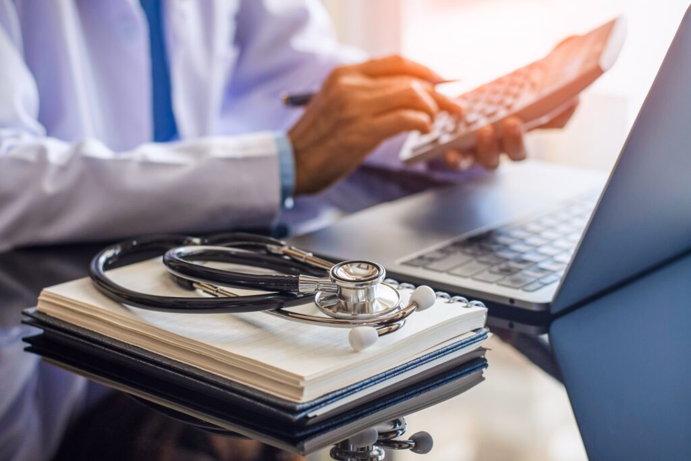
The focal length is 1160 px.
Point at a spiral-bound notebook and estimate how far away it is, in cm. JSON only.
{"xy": [262, 338], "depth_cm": 58.8}
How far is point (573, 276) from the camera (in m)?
0.70
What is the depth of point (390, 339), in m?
0.58
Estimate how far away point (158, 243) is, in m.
0.77
